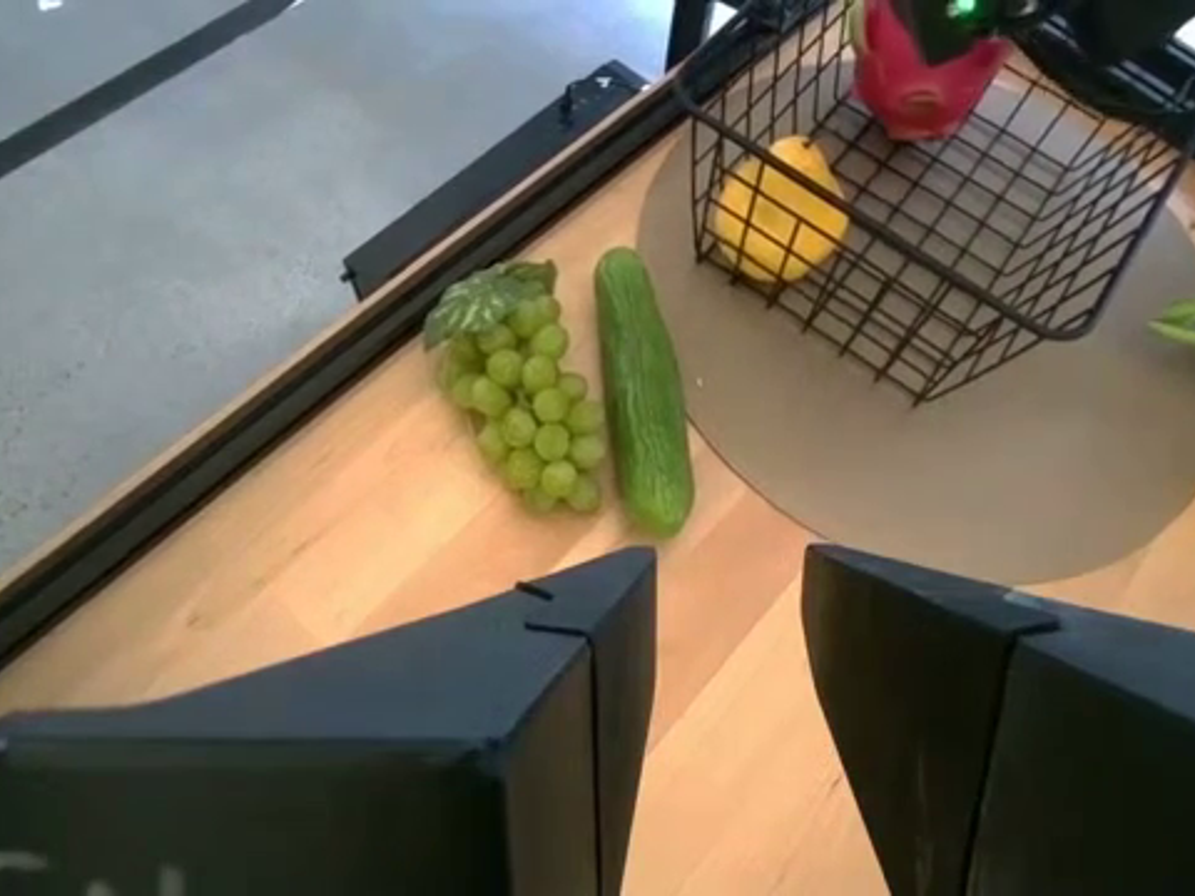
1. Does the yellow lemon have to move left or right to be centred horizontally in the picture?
Left.
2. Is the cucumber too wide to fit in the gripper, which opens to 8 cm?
No.
